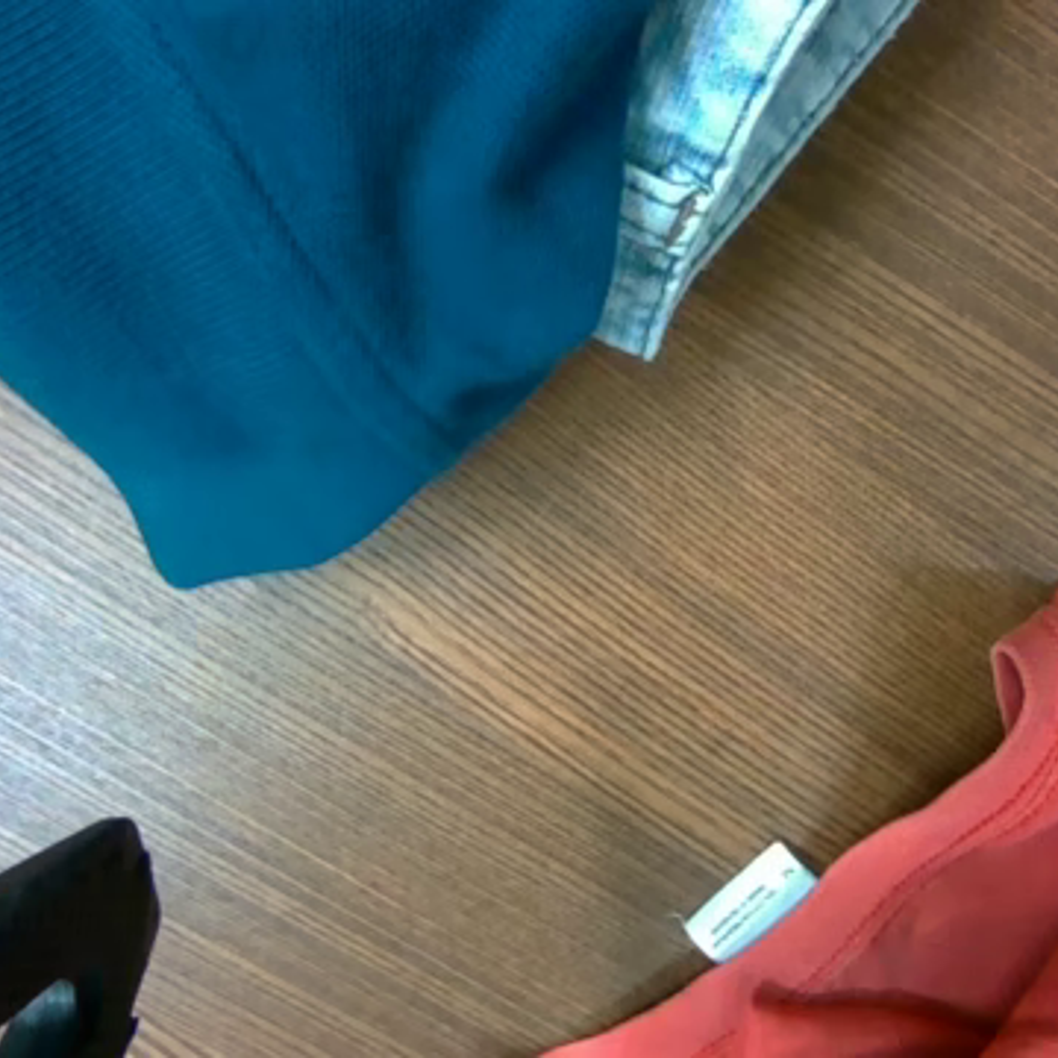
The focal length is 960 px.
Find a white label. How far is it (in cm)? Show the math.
Pixel: (774, 883)
Opposite edges: (699, 950), (798, 862)
Size in pixels = sqrt((798 - 699)^2 + (950 - 862)^2) = 132 px
True size ≈ 3.4 cm
Distance = focal length * true size / size in pixels = 960 * 3.4 / 132 = 24.7 cm
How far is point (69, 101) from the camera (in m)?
0.122
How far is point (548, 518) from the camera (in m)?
0.221
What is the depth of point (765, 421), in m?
0.217
